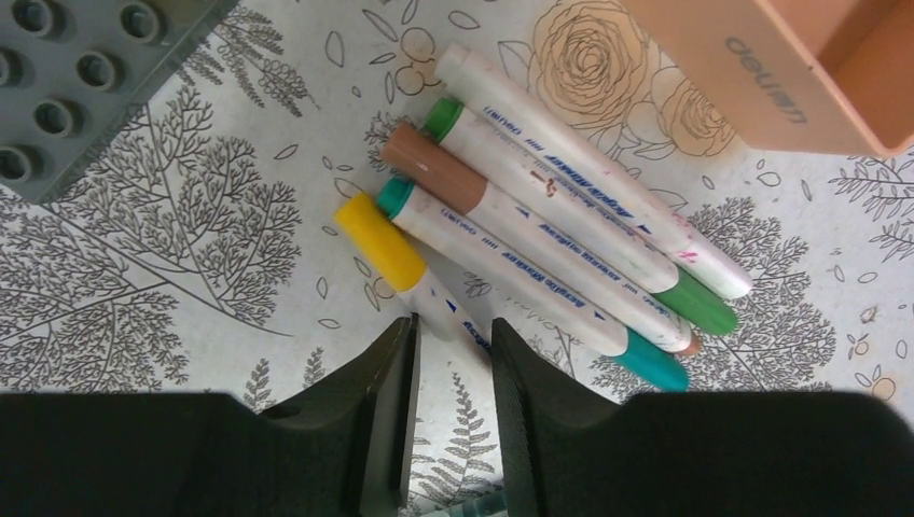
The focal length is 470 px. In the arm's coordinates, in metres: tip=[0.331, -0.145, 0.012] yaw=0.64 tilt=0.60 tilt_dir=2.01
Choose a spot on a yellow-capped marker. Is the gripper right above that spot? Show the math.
Yellow-capped marker: pixel (393, 259)
Where the gripper would land: (452, 321)
Offset right in the image ≈ -0.018 m
Offset up in the image ≈ 0.024 m
Image right, in the arm's axes = (cos(yaw), sin(yaw)) = (cos(0.64), sin(0.64)) = (0.802, 0.597)
Image up, in the arm's axes = (-sin(yaw), cos(yaw)) = (-0.597, 0.802)
Move = offset right × image right + offset up × image up = -0.018 × (0.802, 0.597) + 0.024 × (-0.597, 0.802) = (-0.029, 0.009) m
Target = tip + move = (0.331, -0.145) + (-0.029, 0.009) = (0.302, -0.136) m
Distance to move = √((-0.029)² + 0.009²) = 0.030 m
Lined up (within 0.02 m)? 0.030 ≥ 0.02, so no
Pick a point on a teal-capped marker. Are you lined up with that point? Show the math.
Teal-capped marker: pixel (517, 285)
Where the gripper would land: (452, 321)
Offset right in the image ≈ 0.019 m
Offset up in the image ≈ 0.014 m
Image right, in the arm's axes = (cos(yaw), sin(yaw)) = (cos(0.64), sin(0.64)) = (0.802, 0.597)
Image up, in the arm's axes = (-sin(yaw), cos(yaw)) = (-0.597, 0.802)
Move = offset right × image right + offset up × image up = 0.019 × (0.802, 0.597) + 0.014 × (-0.597, 0.802) = (0.007, 0.023) m
Target = tip + move = (0.331, -0.145) + (0.007, 0.023) = (0.338, -0.122) m
Distance to move = √(0.007² + 0.023²) = 0.024 m
Lined up (within 0.02 m)? 0.024 ≥ 0.02, so no
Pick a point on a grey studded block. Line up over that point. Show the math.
Grey studded block: pixel (75, 86)
Where the gripper would land: (452, 321)
Offset right in the image ≈ -0.095 m
Offset up in the image ≈ 0.070 m
Image right, in the arm's axes = (cos(yaw), sin(yaw)) = (cos(0.64), sin(0.64)) = (0.802, 0.597)
Image up, in the arm's axes = (-sin(yaw), cos(yaw)) = (-0.597, 0.802)
Move = offset right × image right + offset up × image up = -0.095 × (0.802, 0.597) + 0.070 × (-0.597, 0.802) = (-0.118, -0.001) m
Target = tip + move = (0.331, -0.145) + (-0.118, -0.001) = (0.213, -0.146) m
Distance to move = √((-0.118)² + (-0.001)²) = 0.118 m
Lined up before the move (within 0.02 m)? 0.118 ≥ 0.02, so no
